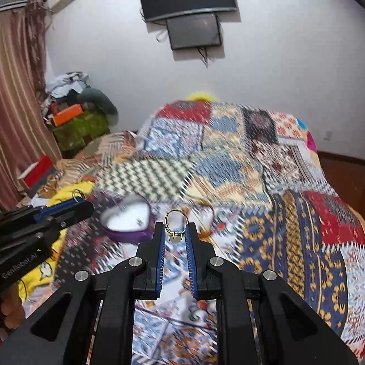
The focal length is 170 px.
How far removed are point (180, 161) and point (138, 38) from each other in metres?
1.417

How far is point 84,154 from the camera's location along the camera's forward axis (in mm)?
1040

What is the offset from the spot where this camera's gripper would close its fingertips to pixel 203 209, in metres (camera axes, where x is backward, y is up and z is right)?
(-0.173, -0.010, 0.043)

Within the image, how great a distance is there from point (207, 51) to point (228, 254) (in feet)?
4.652

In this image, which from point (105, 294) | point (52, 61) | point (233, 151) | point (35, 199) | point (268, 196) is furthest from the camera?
point (52, 61)

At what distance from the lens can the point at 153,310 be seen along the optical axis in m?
0.187

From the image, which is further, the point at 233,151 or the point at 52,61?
the point at 52,61

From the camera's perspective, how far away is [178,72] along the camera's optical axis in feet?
4.113

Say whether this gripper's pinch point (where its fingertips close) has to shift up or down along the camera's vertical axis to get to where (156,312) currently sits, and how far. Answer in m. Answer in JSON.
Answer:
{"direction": "down", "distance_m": 0.137}

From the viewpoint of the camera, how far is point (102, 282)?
63mm

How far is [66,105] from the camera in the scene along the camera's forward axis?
118.9 centimetres

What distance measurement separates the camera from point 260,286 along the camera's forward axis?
0.062 metres

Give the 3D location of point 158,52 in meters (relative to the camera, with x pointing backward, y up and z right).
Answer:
(-1.157, 1.094, -0.186)

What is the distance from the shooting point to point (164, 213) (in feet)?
1.073

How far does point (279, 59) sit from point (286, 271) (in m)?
1.475

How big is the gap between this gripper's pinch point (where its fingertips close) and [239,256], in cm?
17.8

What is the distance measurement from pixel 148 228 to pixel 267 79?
1.438 metres

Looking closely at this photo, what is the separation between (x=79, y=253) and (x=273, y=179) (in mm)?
508

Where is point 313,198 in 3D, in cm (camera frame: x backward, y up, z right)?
(-27.8, -3.1, 26.6)

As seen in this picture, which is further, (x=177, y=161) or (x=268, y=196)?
(x=177, y=161)

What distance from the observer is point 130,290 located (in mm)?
61

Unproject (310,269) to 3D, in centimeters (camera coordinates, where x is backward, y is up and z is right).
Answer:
(-16.2, -11.4, 17.3)

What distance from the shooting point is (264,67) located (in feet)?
3.421

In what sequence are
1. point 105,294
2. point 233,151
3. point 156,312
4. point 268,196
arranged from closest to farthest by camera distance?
point 105,294 → point 156,312 → point 268,196 → point 233,151

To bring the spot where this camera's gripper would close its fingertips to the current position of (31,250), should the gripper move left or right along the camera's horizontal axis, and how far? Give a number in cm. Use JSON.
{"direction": "left", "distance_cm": 9.4}

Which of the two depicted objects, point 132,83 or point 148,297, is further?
point 132,83

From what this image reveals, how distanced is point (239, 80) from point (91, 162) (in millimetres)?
1261
